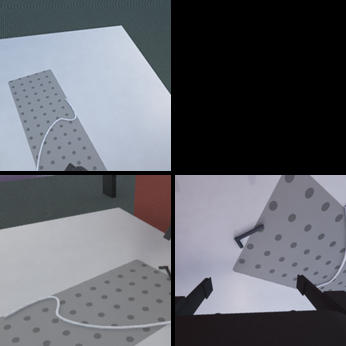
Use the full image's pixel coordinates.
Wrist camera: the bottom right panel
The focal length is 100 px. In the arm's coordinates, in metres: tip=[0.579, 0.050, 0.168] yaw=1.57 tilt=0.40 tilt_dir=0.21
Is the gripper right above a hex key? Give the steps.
Hex key: at (247, 234)
Spot straight below the gripper: (248, 237)
Error right in the image ≈ -0.002 m
Error up in the image ≈ 0.008 m
Image right, in the arm's axes = (cos(yaw), sin(yaw)) = (cos(1.57), sin(1.57)) = (0.001, 1.000)
Image up, in the arm's axes = (-sin(yaw), cos(yaw)) = (-1.000, 0.001)
Move = error right × image right + error up × image up = -0.002 × (0.001, 1.000) + 0.008 × (-1.000, 0.001) = (-0.008, -0.002) m
Target = tip + move = (0.579, 0.050) + (-0.008, -0.002) = (0.571, 0.048) m
Distance to move = √((-0.008)² + (-0.002)²) = 0.008 m
Lined up (within 0.02 m)? 0.008 < 0.02, so yes
